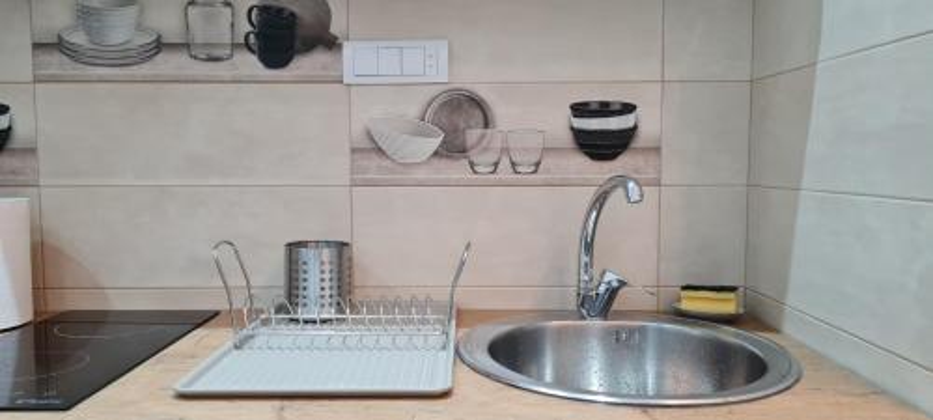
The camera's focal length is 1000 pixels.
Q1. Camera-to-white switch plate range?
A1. I'd say 1.68 m.

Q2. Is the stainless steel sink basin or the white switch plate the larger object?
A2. The stainless steel sink basin is physically larger.

